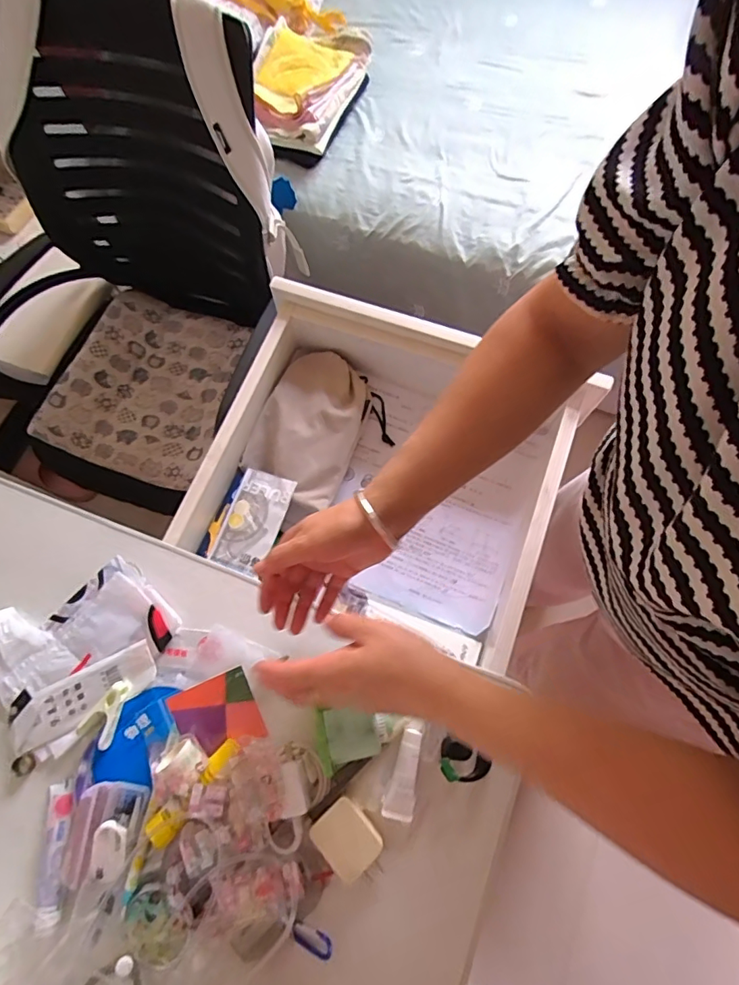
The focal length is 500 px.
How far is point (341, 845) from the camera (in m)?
0.430
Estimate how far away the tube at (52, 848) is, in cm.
44.8
